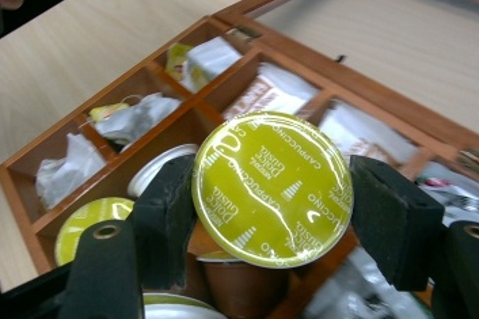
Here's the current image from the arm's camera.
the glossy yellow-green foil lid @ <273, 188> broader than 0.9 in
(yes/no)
Yes

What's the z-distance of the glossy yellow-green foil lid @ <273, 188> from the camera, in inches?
Approx. 3.3 in

